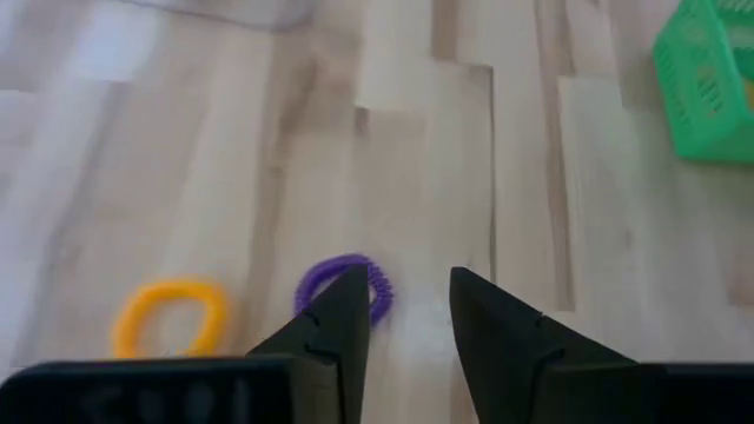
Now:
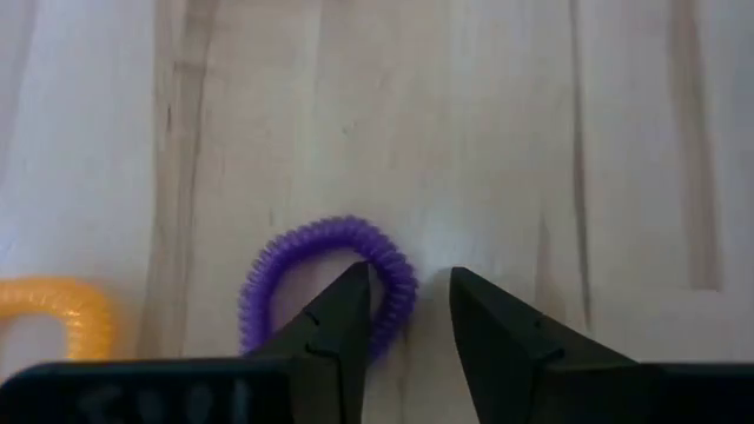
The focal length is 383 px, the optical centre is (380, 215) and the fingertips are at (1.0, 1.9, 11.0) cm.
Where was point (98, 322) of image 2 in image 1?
[215, 308]
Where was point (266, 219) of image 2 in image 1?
[314, 252]
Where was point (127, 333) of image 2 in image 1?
[232, 316]
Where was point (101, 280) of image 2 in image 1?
[218, 285]
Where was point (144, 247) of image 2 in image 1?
[245, 265]
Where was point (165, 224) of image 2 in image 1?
[259, 251]
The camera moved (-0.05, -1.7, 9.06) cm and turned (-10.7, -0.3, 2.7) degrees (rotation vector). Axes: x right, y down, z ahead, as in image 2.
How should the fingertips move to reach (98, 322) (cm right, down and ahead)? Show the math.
Same point in image 1: (215, 308)
Lens distortion: small
With the camera's turn undone = (215, 308) rotated by (10.7, 0.3, -2.7) degrees = (225, 242)
Parallax in x = 225 − 98 = 127 px
Pixels from centre = 225 − 380 = -155 px
Depth = (focal length × move right − pixels from centre × move ahead) / parallax = (383 × (-0.05) − (-155) × 9.06) / 127 = (-19.15 − (-1404.3)) / 127 = 1385.15 / 127 = 10.9 cm
Right of the camera = (x − centre x) × depth / focal length = (98 − 380) × 10.9 / 383 = -8.0 cm
Down from the camera = (y − centre y) × depth / focal length = (322 − 215) × 10.9 / 383 = 3.0 cm
From the fingertips = (right, down, depth) − fingertips = (-8.0, 3.0, 10.9) − (1.0, 1.9, 11.0) = (-9.0, 1.1, -0.1) cm
Between the fingers? no
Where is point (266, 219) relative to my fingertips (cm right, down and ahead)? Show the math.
Same point in image 1: (314, 252)
Lens distortion: small
With the camera's turn undone = (314, 252) rotated by (10.7, 0.3, -2.7) degrees = (316, 183)
Parallax in x = 316 − 266 = 50 px
Pixels from centre = 316 − 380 = -64 px
Depth = (focal length × move right − pixels from centre × move ahead) / parallax = (383 × (-0.05) − (-64) × 9.06) / 50 = (-19.15 − (-579.84)) / 50 = 560.69 / 50 = 11.2 cm
Right of the camera = (x − centre x) × depth / focal length = (266 − 380) × 11.2 / 383 = -3.3 cm
Down from the camera = (y − centre y) × depth / focal length = (219 − 215) × 11.2 / 383 = 0.1 cm
From the fingertips = (right, down, depth) − fingertips = (-3.3, 0.1, 11.2) − (1.0, 1.9, 11.0) = (-4.3, -1.8, 0.2) cm
Between the fingers? maybe
